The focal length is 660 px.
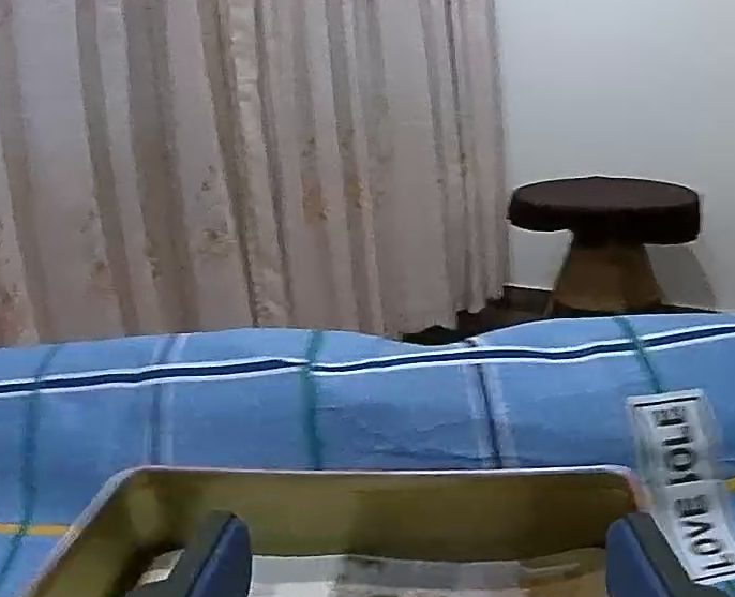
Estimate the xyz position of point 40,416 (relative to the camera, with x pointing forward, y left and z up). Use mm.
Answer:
(309, 172, -58)

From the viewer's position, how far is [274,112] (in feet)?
4.96

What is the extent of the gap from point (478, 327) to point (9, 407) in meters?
2.07

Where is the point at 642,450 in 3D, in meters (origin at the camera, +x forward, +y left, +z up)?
(0.252, -0.114, -0.063)

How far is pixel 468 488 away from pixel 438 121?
6.507 feet

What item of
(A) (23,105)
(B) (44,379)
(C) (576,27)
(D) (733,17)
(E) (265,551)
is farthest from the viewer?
(C) (576,27)

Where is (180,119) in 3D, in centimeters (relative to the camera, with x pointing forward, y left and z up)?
(127.6, 38.4, 36.8)

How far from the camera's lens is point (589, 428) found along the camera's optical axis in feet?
0.86

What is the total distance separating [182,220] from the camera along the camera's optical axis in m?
1.33

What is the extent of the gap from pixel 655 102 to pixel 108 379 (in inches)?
89.53

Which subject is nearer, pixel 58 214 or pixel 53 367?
pixel 53 367

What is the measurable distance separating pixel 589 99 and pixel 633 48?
0.26m

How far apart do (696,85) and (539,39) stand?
60.8cm

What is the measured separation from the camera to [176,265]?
1.37 meters

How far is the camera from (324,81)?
1.64 m

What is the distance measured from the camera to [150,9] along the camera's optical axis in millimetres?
1213

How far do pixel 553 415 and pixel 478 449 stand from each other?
3.5cm

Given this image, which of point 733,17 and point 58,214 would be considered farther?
point 733,17

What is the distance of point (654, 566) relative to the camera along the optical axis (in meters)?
0.09

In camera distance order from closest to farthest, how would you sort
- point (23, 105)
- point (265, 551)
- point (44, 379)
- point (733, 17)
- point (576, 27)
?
point (265, 551) → point (44, 379) → point (23, 105) → point (733, 17) → point (576, 27)

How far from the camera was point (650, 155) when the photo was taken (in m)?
2.20

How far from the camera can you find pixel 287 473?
0.780 feet

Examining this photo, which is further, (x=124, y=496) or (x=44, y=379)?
(x=44, y=379)
